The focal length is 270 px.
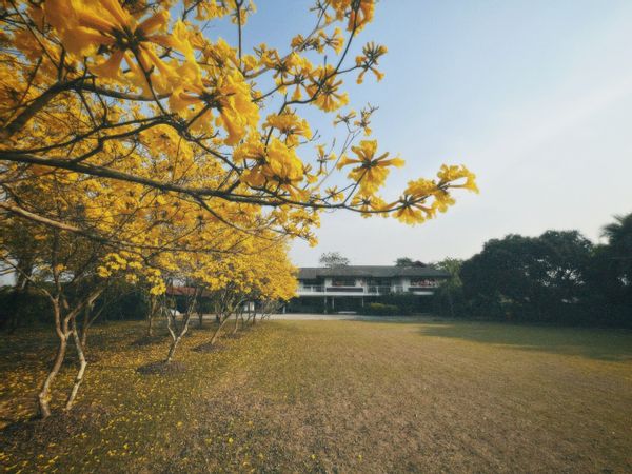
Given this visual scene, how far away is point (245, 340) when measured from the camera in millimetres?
12477

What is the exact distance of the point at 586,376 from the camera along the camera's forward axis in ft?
24.1

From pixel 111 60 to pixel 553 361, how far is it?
498 inches

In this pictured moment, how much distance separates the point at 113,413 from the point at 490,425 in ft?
20.8

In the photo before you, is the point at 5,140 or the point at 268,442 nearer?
the point at 5,140

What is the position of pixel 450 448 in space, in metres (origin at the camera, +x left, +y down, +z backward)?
(-1.88, 2.95, -3.79)

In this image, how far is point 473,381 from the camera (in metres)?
6.74

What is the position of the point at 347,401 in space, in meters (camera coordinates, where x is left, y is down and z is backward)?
(-0.61, 3.26, -5.37)

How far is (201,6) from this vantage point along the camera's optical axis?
5.15 ft

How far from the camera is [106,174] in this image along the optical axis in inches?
49.3

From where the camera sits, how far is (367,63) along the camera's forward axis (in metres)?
1.43

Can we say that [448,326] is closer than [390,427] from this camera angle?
No

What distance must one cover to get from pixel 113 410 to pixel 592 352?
51.6 feet

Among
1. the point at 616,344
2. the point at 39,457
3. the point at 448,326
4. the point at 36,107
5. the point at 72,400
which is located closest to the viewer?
the point at 36,107

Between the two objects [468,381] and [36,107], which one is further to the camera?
[468,381]

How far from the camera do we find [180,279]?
7.55 m

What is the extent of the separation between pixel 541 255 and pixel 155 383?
30.6 metres

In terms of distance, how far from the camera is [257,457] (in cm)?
349

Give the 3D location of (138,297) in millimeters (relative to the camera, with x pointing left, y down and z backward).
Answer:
(14551, 4965, -22250)

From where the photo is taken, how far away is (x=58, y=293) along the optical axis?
4160 mm

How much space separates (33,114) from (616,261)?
28.7 meters

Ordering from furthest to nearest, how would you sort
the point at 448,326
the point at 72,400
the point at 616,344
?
the point at 448,326
the point at 616,344
the point at 72,400

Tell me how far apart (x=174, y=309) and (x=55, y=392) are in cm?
468
